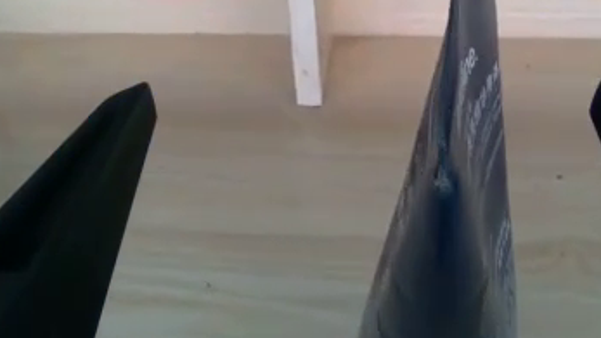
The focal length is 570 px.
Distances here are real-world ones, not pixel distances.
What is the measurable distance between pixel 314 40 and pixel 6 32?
0.35 meters

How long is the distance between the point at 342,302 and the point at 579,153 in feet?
0.60

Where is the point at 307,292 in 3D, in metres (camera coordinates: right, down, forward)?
(0.004, 0.063, 0.304)

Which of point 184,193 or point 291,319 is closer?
point 291,319

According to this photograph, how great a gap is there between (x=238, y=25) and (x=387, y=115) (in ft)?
0.61

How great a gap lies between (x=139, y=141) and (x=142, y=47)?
1.441 feet

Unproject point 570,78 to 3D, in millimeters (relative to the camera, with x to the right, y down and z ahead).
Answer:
(203, -67, 413)

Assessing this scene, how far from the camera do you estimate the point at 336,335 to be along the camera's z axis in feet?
0.93

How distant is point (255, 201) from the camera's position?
35.7cm

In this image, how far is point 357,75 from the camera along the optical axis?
447mm

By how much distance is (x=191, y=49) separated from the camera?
1.675 ft

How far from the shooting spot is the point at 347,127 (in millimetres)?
401

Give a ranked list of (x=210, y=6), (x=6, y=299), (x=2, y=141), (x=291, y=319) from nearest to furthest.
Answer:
(x=6, y=299)
(x=291, y=319)
(x=2, y=141)
(x=210, y=6)

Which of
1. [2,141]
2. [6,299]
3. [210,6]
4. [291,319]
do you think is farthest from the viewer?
[210,6]

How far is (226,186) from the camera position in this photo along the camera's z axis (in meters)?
0.37

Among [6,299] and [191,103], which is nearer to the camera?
[6,299]

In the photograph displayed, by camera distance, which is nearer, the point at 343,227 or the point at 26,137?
the point at 343,227

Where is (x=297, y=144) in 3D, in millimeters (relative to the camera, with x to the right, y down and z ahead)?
(-2, -17, 394)

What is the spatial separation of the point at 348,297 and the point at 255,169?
0.389 ft

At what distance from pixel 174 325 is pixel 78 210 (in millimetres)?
223

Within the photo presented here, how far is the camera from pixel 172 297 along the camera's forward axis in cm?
31.1

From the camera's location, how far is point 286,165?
1.242 ft

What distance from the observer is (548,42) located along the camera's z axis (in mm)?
452
